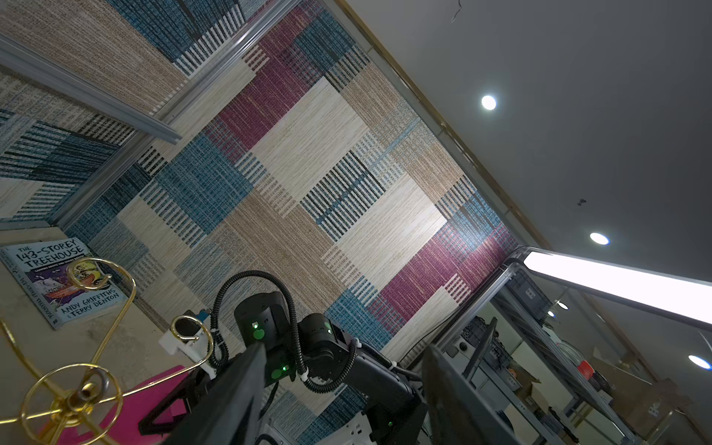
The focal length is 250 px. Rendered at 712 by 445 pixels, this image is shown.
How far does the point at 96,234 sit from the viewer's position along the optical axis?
713mm

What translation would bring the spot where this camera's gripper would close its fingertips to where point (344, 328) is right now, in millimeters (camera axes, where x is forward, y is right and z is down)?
(682, 8, 279)

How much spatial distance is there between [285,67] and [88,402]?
0.771 m

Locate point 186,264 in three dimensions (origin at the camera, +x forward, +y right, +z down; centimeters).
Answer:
(73.4, -45.7, 13.7)

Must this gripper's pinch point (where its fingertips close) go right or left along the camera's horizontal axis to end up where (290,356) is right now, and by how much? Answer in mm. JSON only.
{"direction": "left", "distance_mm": 77}

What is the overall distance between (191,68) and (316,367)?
74.0cm

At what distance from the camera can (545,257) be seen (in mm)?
695

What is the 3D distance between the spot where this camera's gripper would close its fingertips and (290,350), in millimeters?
316

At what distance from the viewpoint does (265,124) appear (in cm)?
73.4

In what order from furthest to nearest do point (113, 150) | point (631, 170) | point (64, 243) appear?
point (631, 170)
point (113, 150)
point (64, 243)

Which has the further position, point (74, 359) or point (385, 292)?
point (385, 292)

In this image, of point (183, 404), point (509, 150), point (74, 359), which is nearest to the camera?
point (183, 404)

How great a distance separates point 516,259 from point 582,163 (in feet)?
5.080

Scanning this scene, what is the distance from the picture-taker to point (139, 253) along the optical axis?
28.51 inches

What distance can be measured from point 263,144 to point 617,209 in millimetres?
2435

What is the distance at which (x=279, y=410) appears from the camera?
2.547 ft

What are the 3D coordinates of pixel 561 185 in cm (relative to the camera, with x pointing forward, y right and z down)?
(201.4, 178.4, -22.1)

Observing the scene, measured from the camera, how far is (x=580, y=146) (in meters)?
1.656

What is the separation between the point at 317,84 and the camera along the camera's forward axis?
2.424ft

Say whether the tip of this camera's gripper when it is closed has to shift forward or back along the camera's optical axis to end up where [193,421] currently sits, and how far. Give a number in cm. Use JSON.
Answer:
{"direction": "back", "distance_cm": 3.3}

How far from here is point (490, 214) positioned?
2.639 ft

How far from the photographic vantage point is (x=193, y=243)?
0.733 m

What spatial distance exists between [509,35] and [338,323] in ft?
6.050

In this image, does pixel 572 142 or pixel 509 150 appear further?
pixel 509 150

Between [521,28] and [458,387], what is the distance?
1999 mm

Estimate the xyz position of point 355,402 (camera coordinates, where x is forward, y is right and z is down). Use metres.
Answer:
(0.795, 0.044, 0.561)

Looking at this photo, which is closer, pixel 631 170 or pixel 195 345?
pixel 195 345
